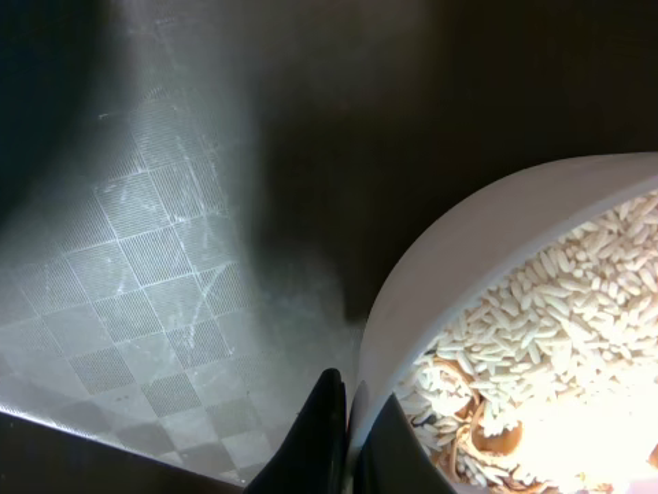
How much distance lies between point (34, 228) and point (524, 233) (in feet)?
0.327

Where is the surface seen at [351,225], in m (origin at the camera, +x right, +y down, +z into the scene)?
(0.005, -0.005, 0.104)

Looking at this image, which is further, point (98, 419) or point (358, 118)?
point (98, 419)

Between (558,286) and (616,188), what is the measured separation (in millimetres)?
45

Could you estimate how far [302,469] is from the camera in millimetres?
57

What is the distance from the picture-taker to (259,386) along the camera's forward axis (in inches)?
4.74

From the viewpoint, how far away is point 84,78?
88mm

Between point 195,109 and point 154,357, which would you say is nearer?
point 195,109

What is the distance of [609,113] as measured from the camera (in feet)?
0.320

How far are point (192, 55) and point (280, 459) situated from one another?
0.074 m

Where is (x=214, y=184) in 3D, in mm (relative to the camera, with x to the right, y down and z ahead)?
(-25, -14, 98)

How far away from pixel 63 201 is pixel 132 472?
0.081m

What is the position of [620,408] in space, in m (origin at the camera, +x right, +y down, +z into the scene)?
(0.073, 0.041, 0.108)

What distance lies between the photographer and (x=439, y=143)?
98 mm

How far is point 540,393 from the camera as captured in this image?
4.16 inches

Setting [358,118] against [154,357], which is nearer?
[358,118]

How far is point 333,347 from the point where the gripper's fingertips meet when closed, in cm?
2.4

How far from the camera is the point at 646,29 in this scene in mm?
91

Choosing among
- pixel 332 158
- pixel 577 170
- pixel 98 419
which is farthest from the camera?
pixel 98 419

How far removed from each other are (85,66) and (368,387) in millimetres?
81

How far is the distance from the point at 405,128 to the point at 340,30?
24 mm

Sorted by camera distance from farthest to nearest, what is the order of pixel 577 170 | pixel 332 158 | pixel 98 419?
1. pixel 98 419
2. pixel 332 158
3. pixel 577 170

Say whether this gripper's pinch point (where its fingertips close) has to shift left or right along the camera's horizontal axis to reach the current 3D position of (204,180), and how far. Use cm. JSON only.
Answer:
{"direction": "left", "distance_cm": 3.0}

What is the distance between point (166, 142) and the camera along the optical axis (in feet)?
0.309

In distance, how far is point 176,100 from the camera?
0.091 meters

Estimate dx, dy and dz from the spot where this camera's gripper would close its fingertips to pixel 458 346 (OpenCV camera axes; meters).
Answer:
(0.027, -0.011, 0.007)

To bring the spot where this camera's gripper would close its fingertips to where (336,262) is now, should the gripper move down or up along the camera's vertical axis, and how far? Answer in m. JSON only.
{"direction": "up", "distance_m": 0.031}
